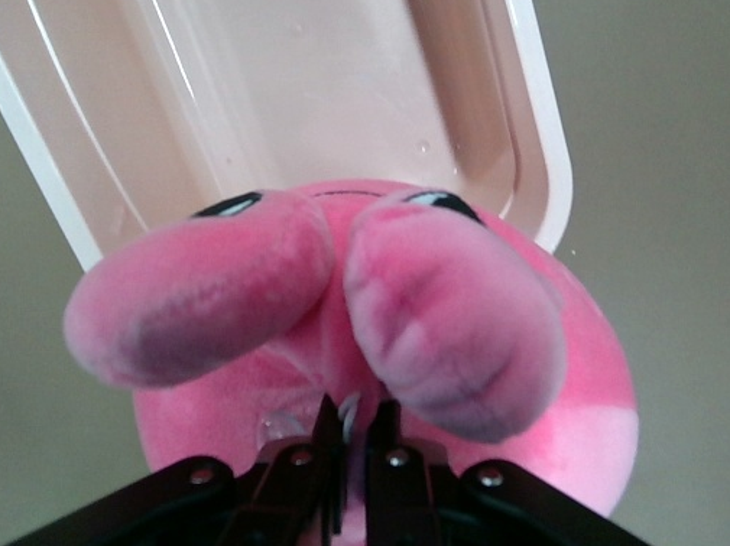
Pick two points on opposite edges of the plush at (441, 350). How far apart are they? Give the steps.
True size ≈ 12.7 cm
Edge pixels: (135, 402), (607, 323)
Size in the image = √((607 − 135)² + (402 − 323)²) = 479 px
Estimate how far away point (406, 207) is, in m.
0.13
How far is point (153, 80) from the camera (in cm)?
37.6
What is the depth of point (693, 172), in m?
0.42
